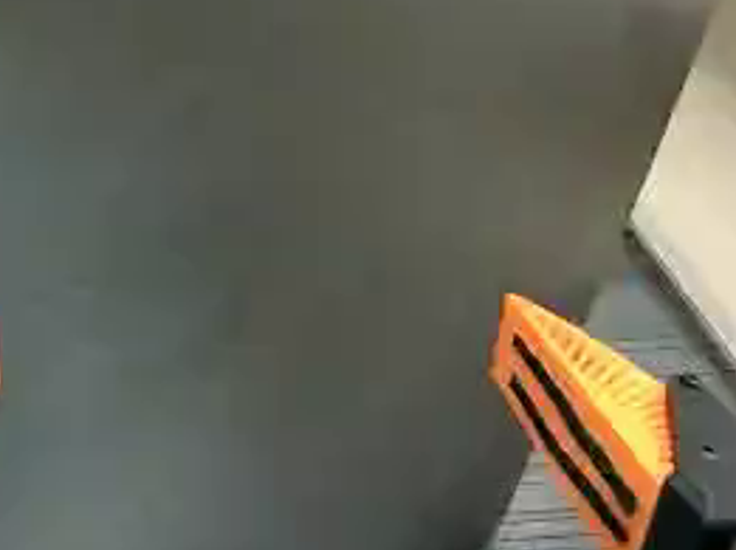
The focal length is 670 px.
So which is further, the spot at (672, 35) or the spot at (413, 26)?
spot at (672, 35)
Out of the spot at (655, 463) and the spot at (351, 32), which is closer in?
spot at (655, 463)
I'm wondering how far the spot at (351, 32) is from the spot at (452, 294). (in centimeters) Number only.
25.0
Is distance camera to the spot at (731, 359) smaller than 66 cm?
No.
